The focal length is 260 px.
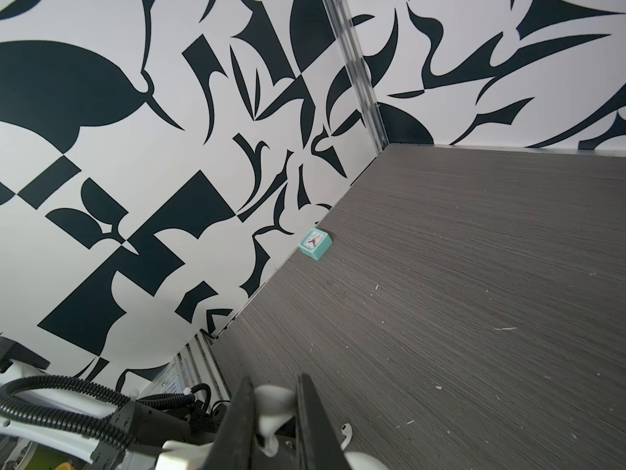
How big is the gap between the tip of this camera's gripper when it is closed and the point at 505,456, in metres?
0.359

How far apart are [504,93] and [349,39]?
0.356 m

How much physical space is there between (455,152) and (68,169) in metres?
0.792

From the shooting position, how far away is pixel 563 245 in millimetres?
435

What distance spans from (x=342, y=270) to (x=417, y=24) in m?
0.493

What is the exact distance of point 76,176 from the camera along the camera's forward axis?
0.415 metres

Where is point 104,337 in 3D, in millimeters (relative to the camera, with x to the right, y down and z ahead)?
(-458, 209, 513)

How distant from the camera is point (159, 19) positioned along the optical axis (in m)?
0.437

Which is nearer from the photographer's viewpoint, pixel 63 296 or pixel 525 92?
pixel 63 296

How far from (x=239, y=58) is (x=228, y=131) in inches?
5.46

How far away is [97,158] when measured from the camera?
428mm

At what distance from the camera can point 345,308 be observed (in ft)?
1.692

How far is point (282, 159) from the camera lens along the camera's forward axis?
2.214ft

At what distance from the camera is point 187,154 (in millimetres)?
527

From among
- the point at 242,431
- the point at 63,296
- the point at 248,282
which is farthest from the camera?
the point at 248,282

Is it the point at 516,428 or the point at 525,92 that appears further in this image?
the point at 525,92

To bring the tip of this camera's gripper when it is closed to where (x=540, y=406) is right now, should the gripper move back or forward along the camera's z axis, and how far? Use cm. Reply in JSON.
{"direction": "forward", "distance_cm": 24.0}

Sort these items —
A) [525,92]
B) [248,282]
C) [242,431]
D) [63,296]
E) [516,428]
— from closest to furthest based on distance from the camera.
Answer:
[242,431] < [516,428] < [63,296] < [525,92] < [248,282]

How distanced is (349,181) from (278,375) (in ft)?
1.849

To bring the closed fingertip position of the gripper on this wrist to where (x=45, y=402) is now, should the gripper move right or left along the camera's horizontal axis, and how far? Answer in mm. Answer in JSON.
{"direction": "left", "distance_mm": 270}

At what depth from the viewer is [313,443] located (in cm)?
6.3

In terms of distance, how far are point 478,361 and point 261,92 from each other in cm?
61.0

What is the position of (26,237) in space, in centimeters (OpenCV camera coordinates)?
(-50.0, 0.3, 39.1)

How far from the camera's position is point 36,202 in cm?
38.8

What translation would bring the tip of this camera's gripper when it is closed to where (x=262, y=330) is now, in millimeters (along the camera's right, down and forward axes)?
(-100, 146, 476)

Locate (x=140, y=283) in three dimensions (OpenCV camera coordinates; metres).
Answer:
(-0.383, 0.100, 0.532)

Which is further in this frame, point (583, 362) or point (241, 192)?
point (241, 192)
